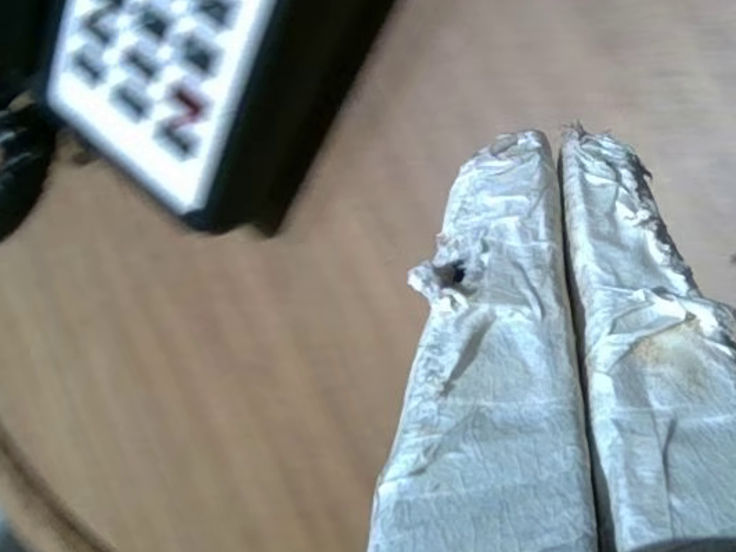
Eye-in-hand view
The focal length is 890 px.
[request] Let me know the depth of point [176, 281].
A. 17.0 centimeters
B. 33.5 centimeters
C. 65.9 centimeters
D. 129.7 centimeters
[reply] B
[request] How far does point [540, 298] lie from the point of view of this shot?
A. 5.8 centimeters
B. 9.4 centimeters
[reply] B
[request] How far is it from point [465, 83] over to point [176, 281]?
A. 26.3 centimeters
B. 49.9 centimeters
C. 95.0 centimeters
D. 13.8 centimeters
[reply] D
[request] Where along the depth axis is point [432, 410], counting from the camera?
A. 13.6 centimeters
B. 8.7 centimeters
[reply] B
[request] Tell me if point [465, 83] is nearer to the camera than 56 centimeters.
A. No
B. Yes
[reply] B
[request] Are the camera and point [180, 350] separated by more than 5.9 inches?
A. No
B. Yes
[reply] B
